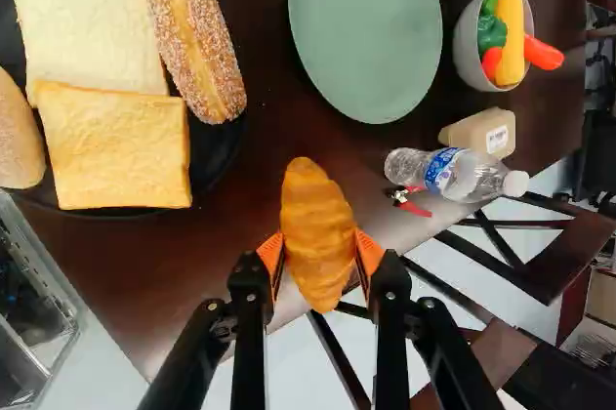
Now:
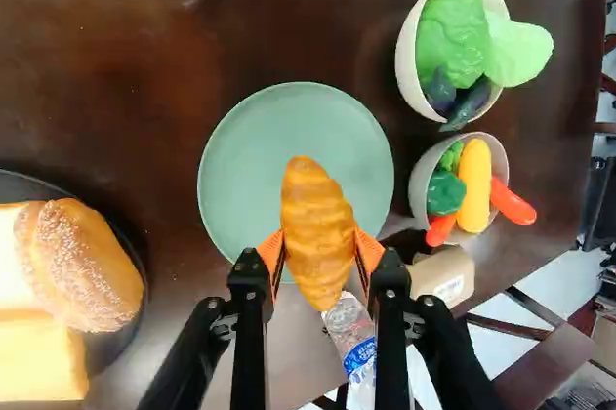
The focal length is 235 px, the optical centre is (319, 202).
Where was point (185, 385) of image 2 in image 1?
on the gripper
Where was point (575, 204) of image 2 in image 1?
[577, 103]
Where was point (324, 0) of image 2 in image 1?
out of view
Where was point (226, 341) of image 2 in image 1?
on the gripper
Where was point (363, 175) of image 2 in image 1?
[417, 24]
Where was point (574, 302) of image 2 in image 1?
hidden
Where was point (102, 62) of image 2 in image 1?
out of view
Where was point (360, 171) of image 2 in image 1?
[414, 19]
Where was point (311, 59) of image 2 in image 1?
out of view
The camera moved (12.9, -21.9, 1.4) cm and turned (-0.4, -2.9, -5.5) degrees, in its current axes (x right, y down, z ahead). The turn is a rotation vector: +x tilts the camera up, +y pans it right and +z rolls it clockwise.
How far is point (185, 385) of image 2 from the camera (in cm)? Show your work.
Match in image 1: it moves with the camera, so can't triangulate
Depth ≈ 8.9 cm
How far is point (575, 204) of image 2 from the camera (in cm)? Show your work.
Match in image 1: (577, 103)
Lens distortion: too large to triangulate
Depth ≈ 58.4 cm
